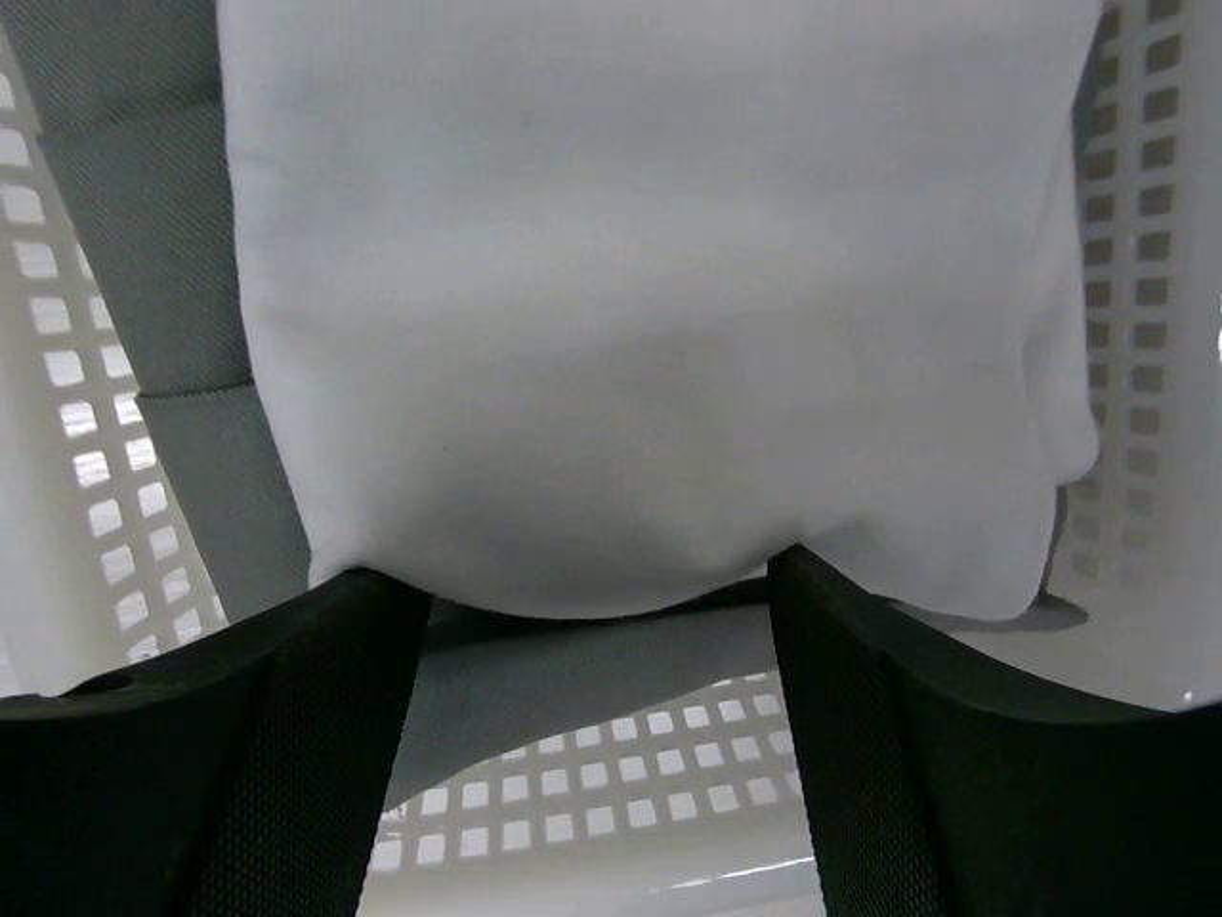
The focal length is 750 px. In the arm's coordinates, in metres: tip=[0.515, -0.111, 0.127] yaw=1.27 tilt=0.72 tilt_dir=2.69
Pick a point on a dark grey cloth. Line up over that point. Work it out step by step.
Dark grey cloth: pixel (556, 677)
Spot straight below the gripper: (598, 549)
Offset right in the image: about -0.009 m
Offset up in the image: about -0.027 m
Image right, in the arm's axes = (cos(yaw), sin(yaw)) = (cos(1.27), sin(1.27)) = (0.296, 0.955)
Image up, in the arm's axes = (-sin(yaw), cos(yaw)) = (-0.955, 0.296)
Move = offset right * image right + offset up * image up = -0.009 * (0.296, 0.955) + (-0.027) * (-0.955, 0.296) = (0.023, -0.017) m
New position = tip + move = (0.515, -0.111) + (0.023, -0.017) = (0.538, -0.128) m
Length of the move = sqrt(0.023^2 + (-0.017)^2) = 0.029 m
Lined up before the move (within 0.02 m)? 0.029 >= 0.02, so no
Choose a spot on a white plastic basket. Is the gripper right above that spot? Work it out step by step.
White plastic basket: pixel (77, 440)
Spot straight below the gripper: (598, 549)
Offset right in the image: about -0.102 m
Offset up in the image: about 0.021 m
Image right, in the arm's axes = (cos(yaw), sin(yaw)) = (cos(1.27), sin(1.27)) = (0.296, 0.955)
Image up, in the arm's axes = (-sin(yaw), cos(yaw)) = (-0.955, 0.296)
Move = offset right * image right + offset up * image up = -0.102 * (0.296, 0.955) + 0.021 * (-0.955, 0.296) = (-0.050, -0.091) m
New position = tip + move = (0.515, -0.111) + (-0.050, -0.091) = (0.465, -0.202) m
Length of the move = sqrt((-0.050)^2 + (-0.091)^2) = 0.104 m
Lined up (within 0.02 m)? 0.104 >= 0.02, so no
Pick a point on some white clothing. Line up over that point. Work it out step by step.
White clothing: pixel (650, 287)
Spot straight below the gripper: (598, 549)
Offset right in the image: about 0.006 m
Offset up in the image: about 0.049 m
Image right, in the arm's axes = (cos(yaw), sin(yaw)) = (cos(1.27), sin(1.27)) = (0.296, 0.955)
Image up, in the arm's axes = (-sin(yaw), cos(yaw)) = (-0.955, 0.296)
Move = offset right * image right + offset up * image up = 0.006 * (0.296, 0.955) + 0.049 * (-0.955, 0.296) = (-0.045, 0.020) m
New position = tip + move = (0.515, -0.111) + (-0.045, 0.020) = (0.470, -0.091) m
Length of the move = sqrt((-0.045)^2 + 0.020^2) = 0.049 m
Lined up before the move (within 0.02 m)? 0.049 >= 0.02, so no
